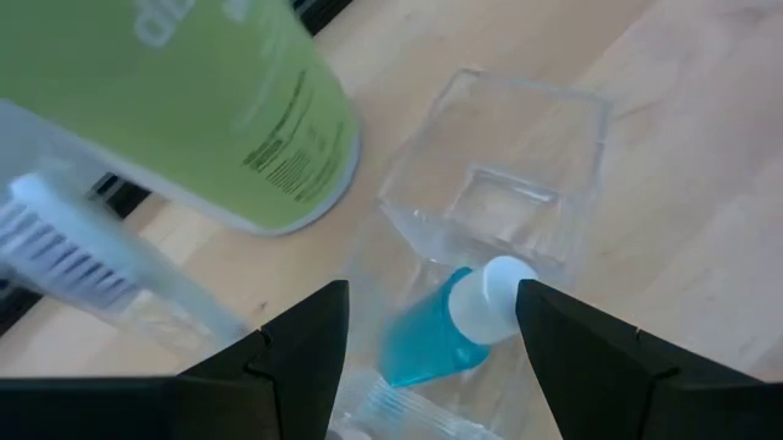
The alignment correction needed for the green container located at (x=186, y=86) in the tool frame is 74 mm left and 54 mm up.
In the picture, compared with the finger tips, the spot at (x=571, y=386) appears lower.
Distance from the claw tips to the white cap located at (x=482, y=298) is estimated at 15 mm.
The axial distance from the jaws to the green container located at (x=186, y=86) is 32 mm.
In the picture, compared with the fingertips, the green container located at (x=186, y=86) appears higher.
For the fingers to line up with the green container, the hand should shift 74 mm left.
